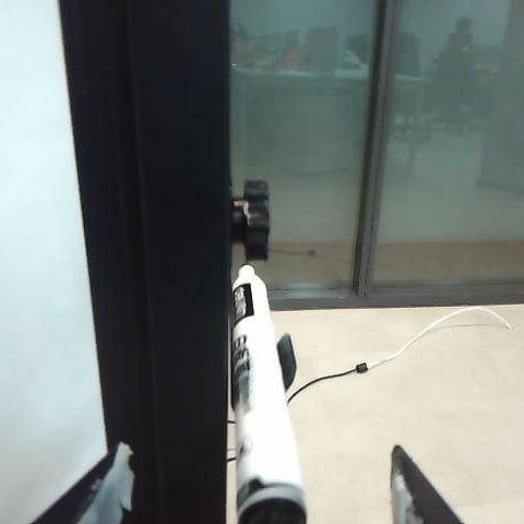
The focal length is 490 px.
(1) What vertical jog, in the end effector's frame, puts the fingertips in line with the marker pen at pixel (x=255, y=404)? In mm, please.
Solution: The up/down move of the end effector in its own frame that lines it up with the marker pen at pixel (x=255, y=404) is 21 millimetres down.
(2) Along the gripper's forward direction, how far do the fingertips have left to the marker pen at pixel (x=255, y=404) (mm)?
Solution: The marker pen at pixel (x=255, y=404) is 31 millimetres ahead.
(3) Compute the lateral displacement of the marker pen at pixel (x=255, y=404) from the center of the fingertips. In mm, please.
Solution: Close to 5 millimetres left.
